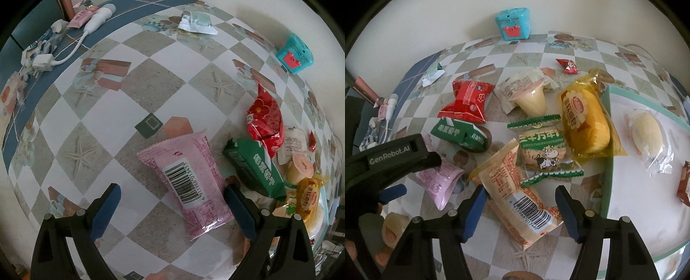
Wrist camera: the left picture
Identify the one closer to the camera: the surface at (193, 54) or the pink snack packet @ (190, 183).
the pink snack packet @ (190, 183)

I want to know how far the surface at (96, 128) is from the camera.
about 132 millimeters

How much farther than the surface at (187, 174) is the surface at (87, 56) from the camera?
about 40 millimeters

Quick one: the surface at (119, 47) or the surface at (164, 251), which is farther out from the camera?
the surface at (119, 47)

